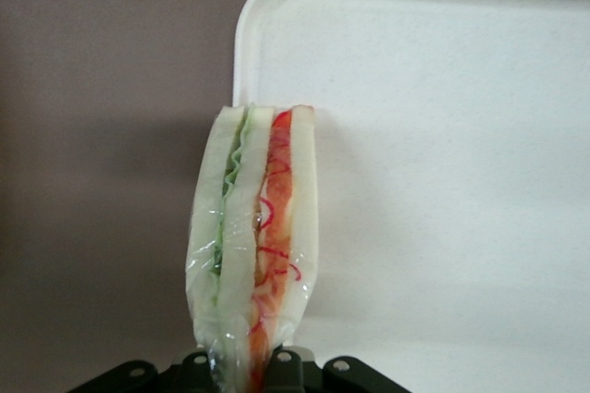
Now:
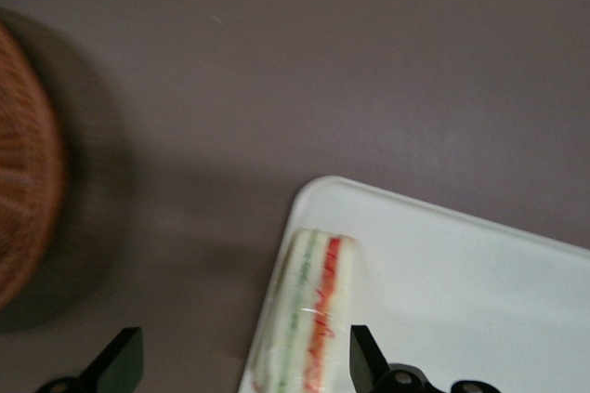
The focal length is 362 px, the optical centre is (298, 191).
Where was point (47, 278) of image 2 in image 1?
out of view
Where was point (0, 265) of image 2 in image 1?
out of view
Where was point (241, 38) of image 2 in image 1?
out of view
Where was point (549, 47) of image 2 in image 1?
out of view
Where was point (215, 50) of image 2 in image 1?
out of view
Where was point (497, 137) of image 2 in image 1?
out of view
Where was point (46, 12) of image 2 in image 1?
out of view
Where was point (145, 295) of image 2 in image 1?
[68, 242]
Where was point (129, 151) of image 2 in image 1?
out of view
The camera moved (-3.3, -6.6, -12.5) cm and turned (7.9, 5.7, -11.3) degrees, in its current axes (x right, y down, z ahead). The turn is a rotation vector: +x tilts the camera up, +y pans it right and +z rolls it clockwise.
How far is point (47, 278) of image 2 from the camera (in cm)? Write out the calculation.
In image 1: out of view, so can't triangulate
Depth by eye ≈ 33.2 cm
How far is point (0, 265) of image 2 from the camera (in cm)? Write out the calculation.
In image 1: out of view, so can't triangulate
Depth by eye ≈ 28.5 cm
